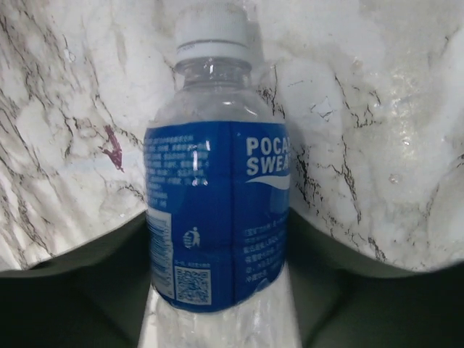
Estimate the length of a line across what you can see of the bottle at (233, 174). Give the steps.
Physical size ~ 5.5 cm
Edges: (146, 179), (288, 172)
Size in the image = sqrt((288 - 146)**2 + (179 - 172)**2) = 142 px
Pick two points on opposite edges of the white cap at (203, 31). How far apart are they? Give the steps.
Physical size ~ 2.8 cm
Edges: (175, 31), (246, 31)
Size in the image = 246 - 175 = 71 px
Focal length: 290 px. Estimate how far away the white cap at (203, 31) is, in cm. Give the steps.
Distance = focal length * physical size / size in the image = 290 * 2.8 / 71 = 11.4 cm
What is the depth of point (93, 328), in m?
0.076
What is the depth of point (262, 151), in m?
0.099
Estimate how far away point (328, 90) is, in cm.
13.1
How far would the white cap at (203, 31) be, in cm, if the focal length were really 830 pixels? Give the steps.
Distance = focal length * physical size / size in the image = 830 * 2.8 / 71 = 32.7 cm
